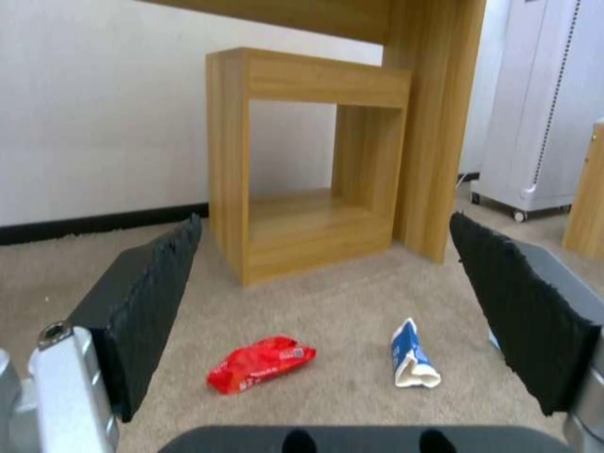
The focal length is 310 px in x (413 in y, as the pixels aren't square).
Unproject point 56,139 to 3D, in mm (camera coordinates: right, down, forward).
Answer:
(-775, -192, 943)

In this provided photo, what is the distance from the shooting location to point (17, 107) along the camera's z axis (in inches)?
34.82

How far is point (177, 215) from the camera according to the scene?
1.179 metres

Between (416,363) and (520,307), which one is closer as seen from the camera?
(520,307)

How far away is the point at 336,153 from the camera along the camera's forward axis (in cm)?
130.3

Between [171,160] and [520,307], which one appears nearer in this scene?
[520,307]

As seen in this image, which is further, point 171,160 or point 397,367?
point 171,160

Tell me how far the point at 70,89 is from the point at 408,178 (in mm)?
1117

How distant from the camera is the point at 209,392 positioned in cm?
55.1

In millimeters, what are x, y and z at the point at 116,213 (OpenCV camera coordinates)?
(-664, -24, 1070)

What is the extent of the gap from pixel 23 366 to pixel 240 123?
0.573m

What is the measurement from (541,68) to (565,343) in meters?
1.677

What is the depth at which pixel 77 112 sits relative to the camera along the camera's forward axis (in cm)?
95.5

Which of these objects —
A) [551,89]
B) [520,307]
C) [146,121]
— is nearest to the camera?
[520,307]

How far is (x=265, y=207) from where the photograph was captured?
109.7 cm

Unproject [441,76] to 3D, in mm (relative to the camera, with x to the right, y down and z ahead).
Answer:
(424, -340, 945)

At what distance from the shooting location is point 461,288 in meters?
0.906

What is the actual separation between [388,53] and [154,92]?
84.2 cm

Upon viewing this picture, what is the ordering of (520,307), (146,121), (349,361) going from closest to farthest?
(520,307), (349,361), (146,121)

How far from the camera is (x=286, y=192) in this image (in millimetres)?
1378

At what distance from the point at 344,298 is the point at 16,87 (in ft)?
3.413

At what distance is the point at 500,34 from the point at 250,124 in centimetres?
165.6

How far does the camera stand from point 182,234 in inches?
4.05
